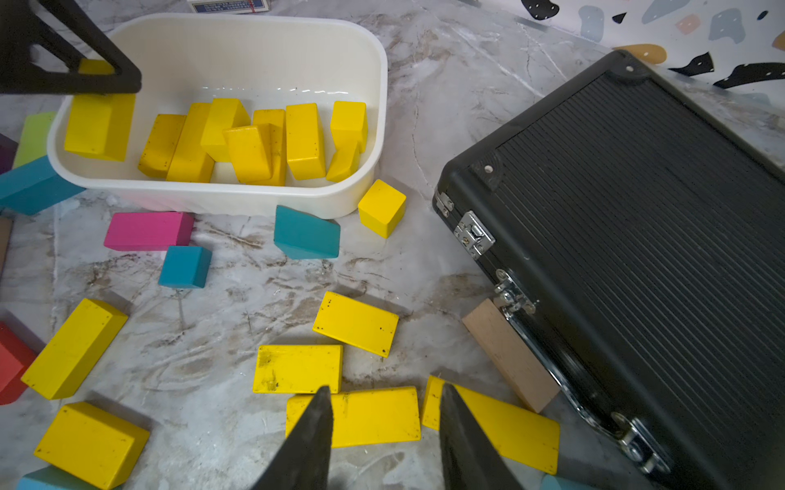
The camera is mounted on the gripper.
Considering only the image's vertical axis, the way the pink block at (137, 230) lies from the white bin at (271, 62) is down.
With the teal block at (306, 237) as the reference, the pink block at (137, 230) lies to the left in the picture.
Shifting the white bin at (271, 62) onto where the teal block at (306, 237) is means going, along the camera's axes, 1.9 inches to the right, 6.3 inches down and 1.9 inches back.
